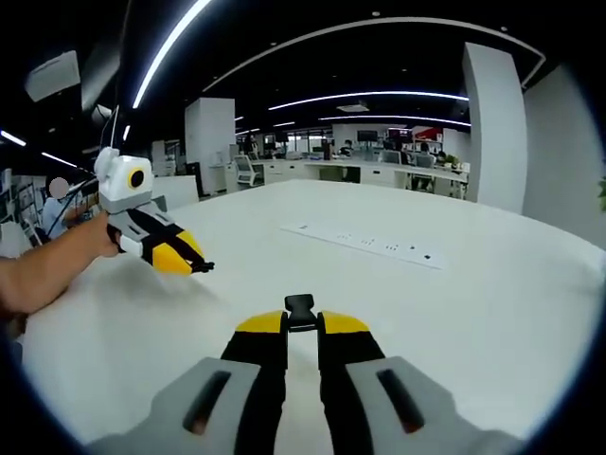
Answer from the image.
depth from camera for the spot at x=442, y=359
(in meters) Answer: 0.109 m from the camera.
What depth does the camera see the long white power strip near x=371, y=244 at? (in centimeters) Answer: 32.3 cm from the camera.
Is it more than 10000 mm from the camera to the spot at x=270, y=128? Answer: No.
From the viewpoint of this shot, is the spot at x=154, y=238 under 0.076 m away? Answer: No.
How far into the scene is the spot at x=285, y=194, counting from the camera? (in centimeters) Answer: I'd say 71.7 cm.
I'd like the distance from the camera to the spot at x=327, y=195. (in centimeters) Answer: Roughly 68.6 cm from the viewpoint.
